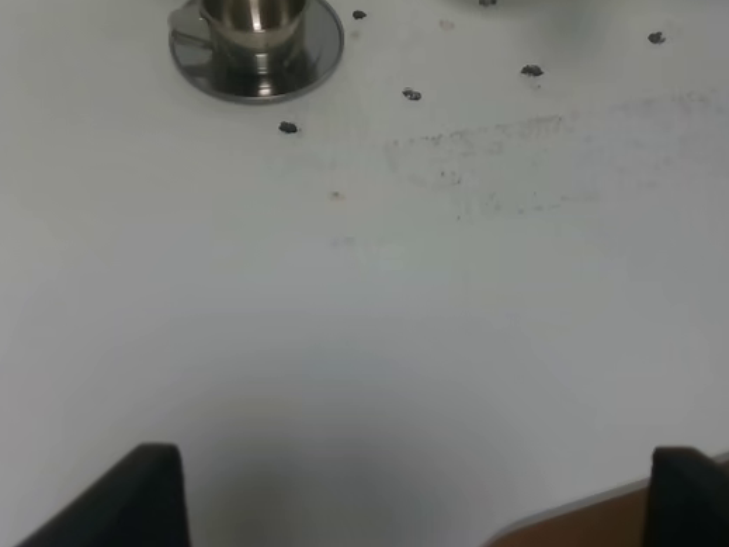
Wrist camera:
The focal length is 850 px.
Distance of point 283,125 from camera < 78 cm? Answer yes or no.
Yes

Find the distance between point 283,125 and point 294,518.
I get 20.5 cm.

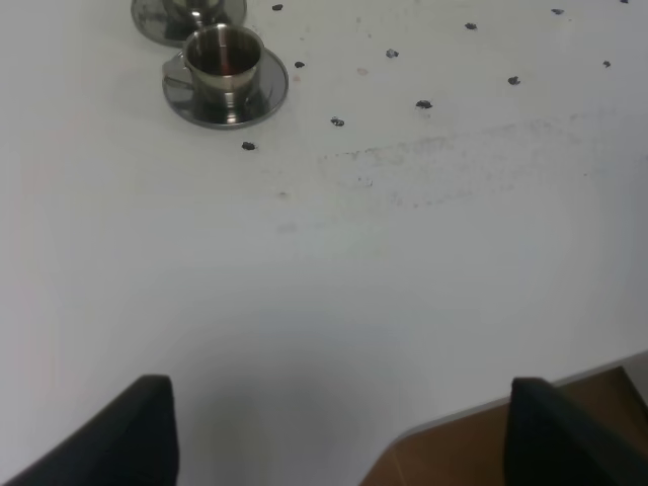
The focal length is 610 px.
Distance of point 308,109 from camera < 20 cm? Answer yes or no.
No

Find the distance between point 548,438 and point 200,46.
I get 41.5 cm.

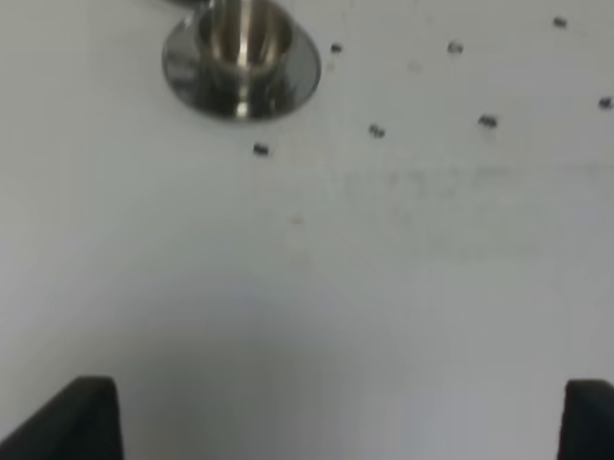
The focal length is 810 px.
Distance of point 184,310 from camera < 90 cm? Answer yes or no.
Yes

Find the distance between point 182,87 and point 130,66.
I get 3.8 cm.

